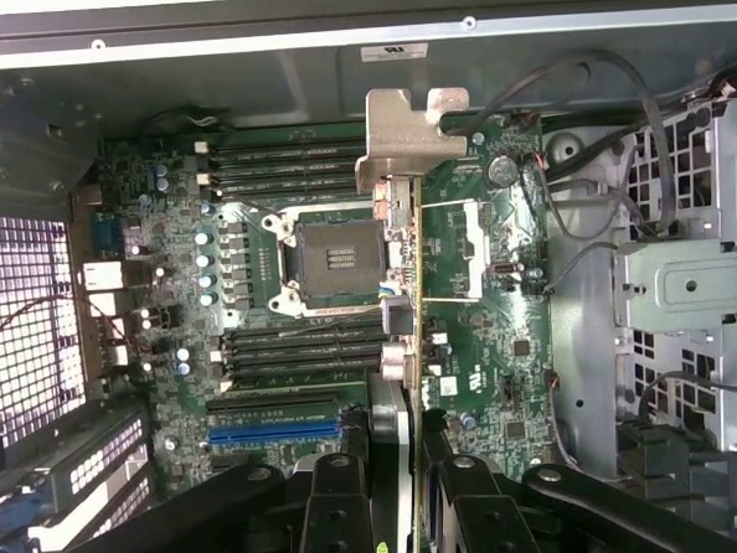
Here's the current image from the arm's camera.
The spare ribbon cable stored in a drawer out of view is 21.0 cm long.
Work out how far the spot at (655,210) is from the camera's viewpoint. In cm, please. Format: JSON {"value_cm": 31.7}
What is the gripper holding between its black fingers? An expansion card with a metal bracket
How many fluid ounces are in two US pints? 32 fluid ounces
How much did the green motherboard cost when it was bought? Can't tell from the photo
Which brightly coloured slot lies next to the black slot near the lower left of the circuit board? A blue slot
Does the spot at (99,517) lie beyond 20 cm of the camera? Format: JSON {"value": true}
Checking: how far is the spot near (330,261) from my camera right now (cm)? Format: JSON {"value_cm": 33.2}
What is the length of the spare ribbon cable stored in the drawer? The spare ribbon cable is 21.0 cm long.
